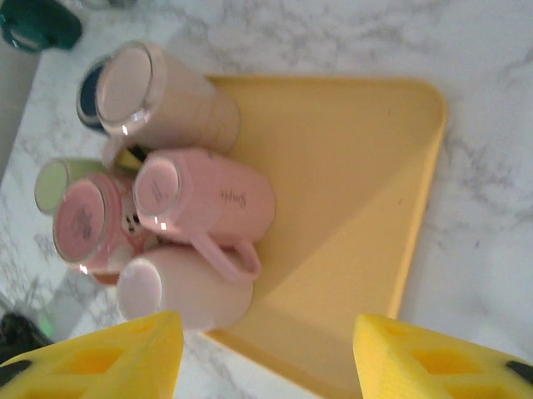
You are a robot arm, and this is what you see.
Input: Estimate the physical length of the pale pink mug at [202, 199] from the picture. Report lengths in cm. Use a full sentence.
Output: The longest measurement of the pale pink mug at [202, 199] is around 12.2 centimeters.
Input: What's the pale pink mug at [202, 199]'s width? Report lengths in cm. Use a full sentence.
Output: The real width of the pale pink mug at [202, 199] is roughly 7.3 centimeters.
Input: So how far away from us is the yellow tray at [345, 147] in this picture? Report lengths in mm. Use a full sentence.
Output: Relative to the camera, the yellow tray at [345, 147] sits at a depth of 292 millimeters.
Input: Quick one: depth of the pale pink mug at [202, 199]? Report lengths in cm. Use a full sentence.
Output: In camera coordinates, the pale pink mug at [202, 199] has a depth of 23.3 centimeters.
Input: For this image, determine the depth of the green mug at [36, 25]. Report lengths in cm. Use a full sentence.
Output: Along the camera's viewing axis, the green mug at [36, 25] is 48.7 centimeters out.
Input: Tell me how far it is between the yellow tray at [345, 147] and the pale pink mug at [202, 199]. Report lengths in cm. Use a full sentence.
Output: The direct distance between the yellow tray at [345, 147] and the pale pink mug at [202, 199] works out to 13.8 centimeters.
